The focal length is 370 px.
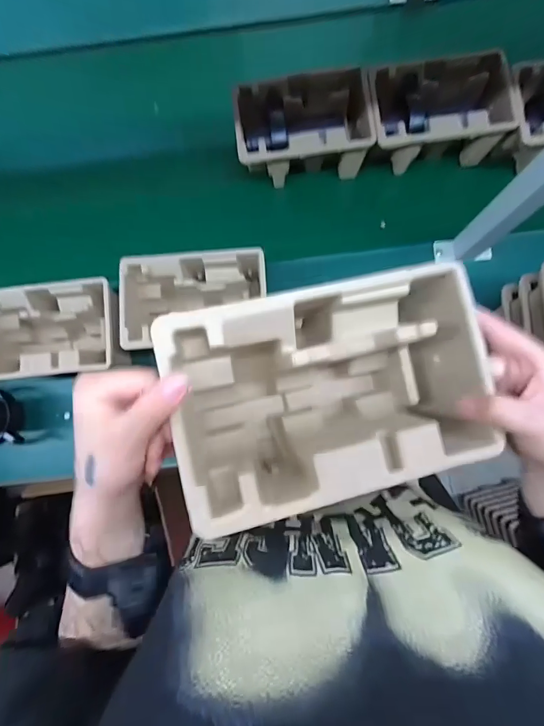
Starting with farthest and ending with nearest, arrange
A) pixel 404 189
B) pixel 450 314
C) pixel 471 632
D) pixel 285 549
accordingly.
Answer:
1. pixel 404 189
2. pixel 450 314
3. pixel 285 549
4. pixel 471 632

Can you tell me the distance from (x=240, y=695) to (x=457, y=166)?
837 mm

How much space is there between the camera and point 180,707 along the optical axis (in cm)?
17.2

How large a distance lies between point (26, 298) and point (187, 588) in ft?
1.791

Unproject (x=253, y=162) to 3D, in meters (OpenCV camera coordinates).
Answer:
(-0.032, -0.334, 0.613)

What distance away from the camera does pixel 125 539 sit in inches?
11.09

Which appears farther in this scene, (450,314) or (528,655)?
(450,314)

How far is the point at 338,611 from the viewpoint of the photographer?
0.666ft

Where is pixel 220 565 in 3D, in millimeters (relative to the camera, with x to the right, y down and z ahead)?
(-34, 133, 241)

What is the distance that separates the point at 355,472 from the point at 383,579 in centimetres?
6.3

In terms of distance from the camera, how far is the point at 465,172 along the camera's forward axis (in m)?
0.707

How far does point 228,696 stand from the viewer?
0.172 m

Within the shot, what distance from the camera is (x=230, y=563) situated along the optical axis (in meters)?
0.242

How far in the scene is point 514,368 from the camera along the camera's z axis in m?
0.271

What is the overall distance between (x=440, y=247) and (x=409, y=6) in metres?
0.528

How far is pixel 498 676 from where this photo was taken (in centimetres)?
17.3

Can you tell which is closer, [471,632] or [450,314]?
[471,632]

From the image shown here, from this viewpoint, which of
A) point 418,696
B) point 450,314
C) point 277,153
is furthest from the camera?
point 277,153

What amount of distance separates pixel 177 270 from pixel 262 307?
39.0cm

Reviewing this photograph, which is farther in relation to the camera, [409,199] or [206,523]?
[409,199]

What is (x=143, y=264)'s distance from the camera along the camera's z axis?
0.582 metres

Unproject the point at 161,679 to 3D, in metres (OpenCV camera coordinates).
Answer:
(-0.057, 0.162, 0.189)

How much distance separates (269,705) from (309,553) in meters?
0.087
